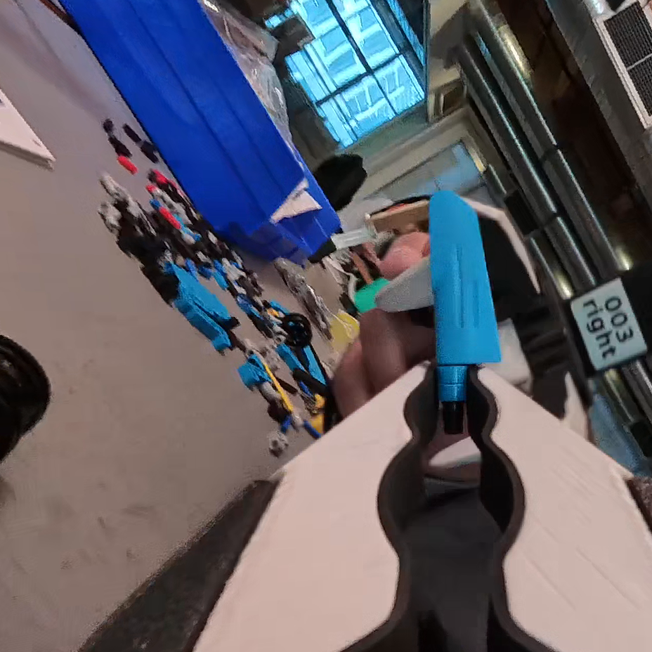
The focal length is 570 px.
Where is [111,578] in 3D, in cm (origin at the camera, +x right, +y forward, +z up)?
(-6.3, 18.1, -7.8)

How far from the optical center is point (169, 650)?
2.68 inches

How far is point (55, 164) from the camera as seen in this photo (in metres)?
0.36

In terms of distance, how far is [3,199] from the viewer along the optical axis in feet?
0.94

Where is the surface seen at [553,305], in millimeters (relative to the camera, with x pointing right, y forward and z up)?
(104, 247, 9)

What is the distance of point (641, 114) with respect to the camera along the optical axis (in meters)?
3.28

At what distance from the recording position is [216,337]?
0.39 m

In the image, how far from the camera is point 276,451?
14.20 inches

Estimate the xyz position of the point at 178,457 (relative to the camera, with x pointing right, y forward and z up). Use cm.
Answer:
(-6.1, 26.2, -6.0)

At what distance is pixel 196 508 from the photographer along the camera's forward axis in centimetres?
24.6

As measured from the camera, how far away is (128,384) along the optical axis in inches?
10.58

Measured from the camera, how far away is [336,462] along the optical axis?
0.321ft
